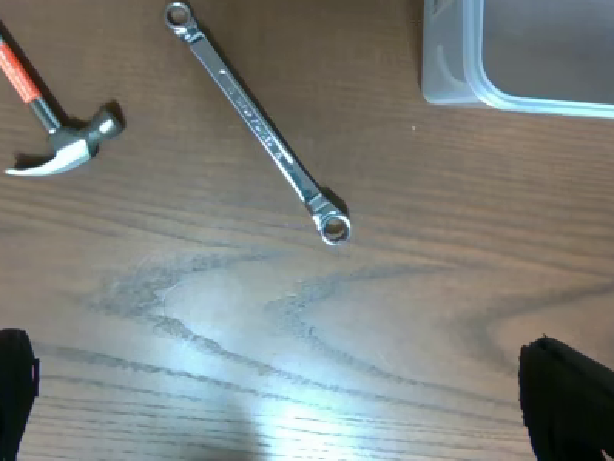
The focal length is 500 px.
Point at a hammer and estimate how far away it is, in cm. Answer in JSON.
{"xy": [76, 142], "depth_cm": 27.6}
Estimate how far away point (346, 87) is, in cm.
29.2
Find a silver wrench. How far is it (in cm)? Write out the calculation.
Position in the image: (332, 222)
Edges: (171, 3), (344, 241)
Size in the image = sqrt((344 - 171)^2 + (241 - 3)^2) = 294 px
Physical size ≈ 17.0 cm
Depth = focal length * physical size / size in the image = 500 * 17.0 / 294 = 28.9 cm
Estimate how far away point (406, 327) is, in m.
0.299
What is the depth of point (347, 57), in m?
0.292
